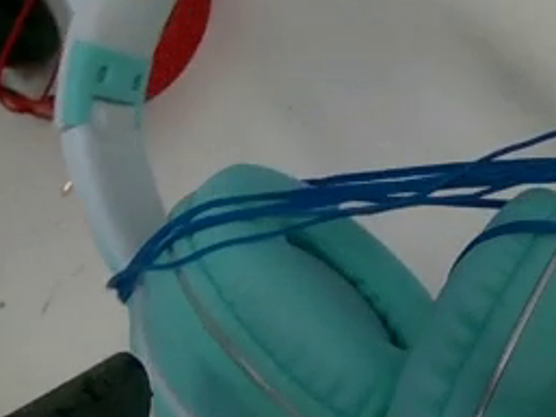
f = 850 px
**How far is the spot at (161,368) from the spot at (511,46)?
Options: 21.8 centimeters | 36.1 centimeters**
36.1 centimeters

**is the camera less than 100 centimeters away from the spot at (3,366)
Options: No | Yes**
Yes

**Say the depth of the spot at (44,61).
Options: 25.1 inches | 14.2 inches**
25.1 inches

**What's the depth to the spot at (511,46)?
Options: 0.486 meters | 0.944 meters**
0.486 meters

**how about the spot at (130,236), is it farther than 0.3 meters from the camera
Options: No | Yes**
No

